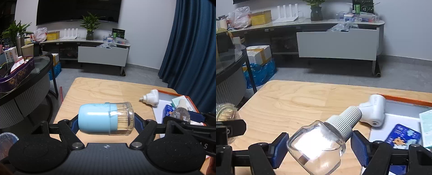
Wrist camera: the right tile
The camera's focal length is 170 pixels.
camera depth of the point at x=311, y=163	3.9in
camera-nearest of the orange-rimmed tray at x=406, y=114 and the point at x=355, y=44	the orange-rimmed tray at x=406, y=114
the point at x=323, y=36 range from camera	44.4in
